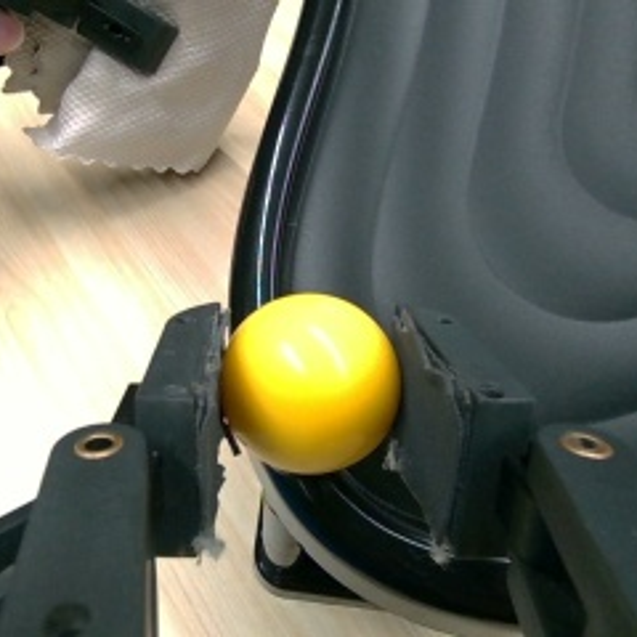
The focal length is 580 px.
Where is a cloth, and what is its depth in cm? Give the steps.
Location: (136, 120)
Endpoints: (6, 86), (245, 86)
Span in the image = 245 - 6 = 239 px
Real span ≈ 11.3 cm
Distance = focal length * real span / span in the image = 580 * 11.3 / 239 = 27.4 cm
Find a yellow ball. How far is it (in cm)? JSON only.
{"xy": [311, 370], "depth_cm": 9.1}
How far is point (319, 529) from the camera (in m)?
0.101
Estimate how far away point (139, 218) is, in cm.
31.1
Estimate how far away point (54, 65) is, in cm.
25.4
